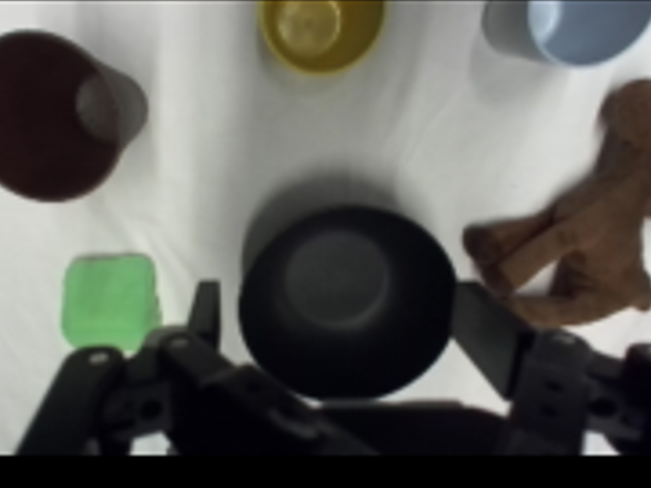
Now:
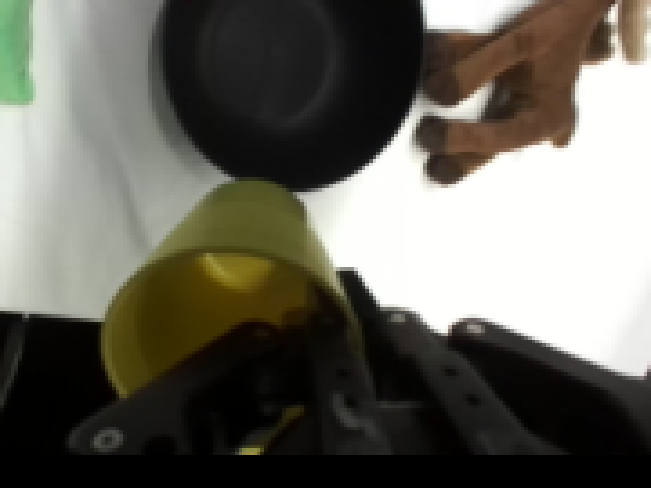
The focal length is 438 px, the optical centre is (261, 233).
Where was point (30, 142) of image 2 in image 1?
hidden
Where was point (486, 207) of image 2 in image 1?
hidden
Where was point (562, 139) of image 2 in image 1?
[644, 305]
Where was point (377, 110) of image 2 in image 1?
[429, 319]
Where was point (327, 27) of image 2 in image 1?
[377, 247]
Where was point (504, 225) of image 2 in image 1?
hidden
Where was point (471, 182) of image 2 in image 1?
hidden
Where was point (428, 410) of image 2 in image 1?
on the gripper
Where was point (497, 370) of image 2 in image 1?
on the gripper
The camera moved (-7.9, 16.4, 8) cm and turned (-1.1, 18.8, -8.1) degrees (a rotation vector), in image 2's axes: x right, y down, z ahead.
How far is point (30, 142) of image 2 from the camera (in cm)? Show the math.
Match in image 1: hidden, so can't triangulate
Depth ≈ 30.8 cm
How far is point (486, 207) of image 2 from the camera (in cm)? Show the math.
Match in image 1: hidden, so can't triangulate
Depth ≈ 42.5 cm
